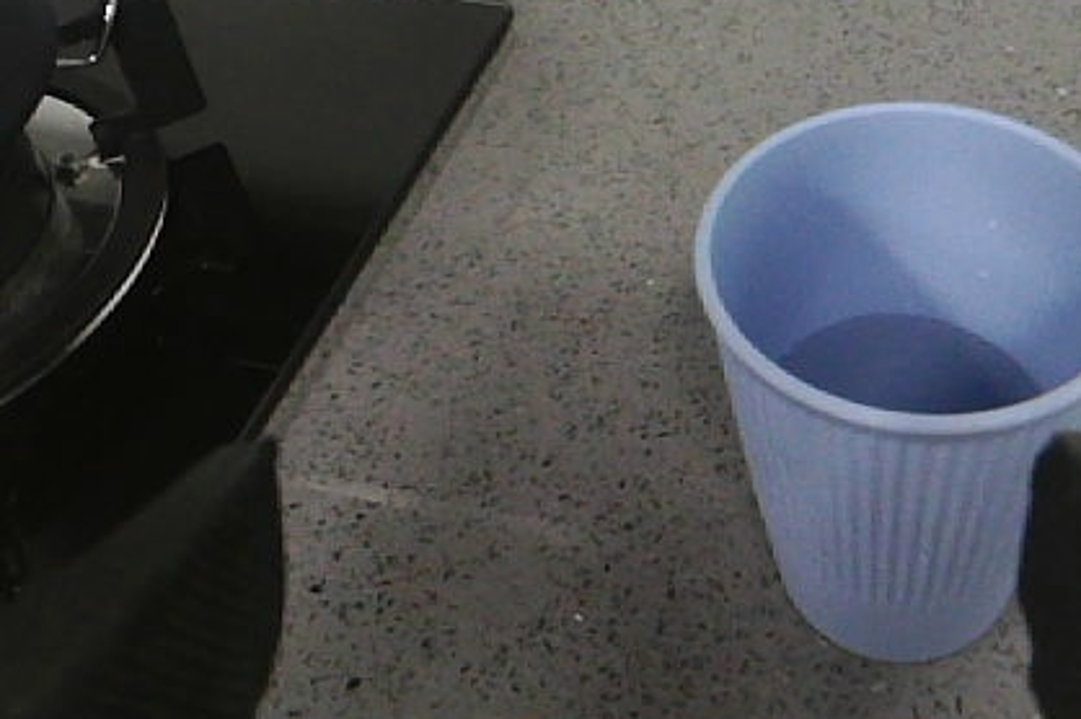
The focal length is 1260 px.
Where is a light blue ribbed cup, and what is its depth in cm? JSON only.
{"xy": [916, 213], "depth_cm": 27.7}
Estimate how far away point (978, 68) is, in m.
0.434
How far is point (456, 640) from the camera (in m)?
0.300
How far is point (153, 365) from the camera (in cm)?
36.0
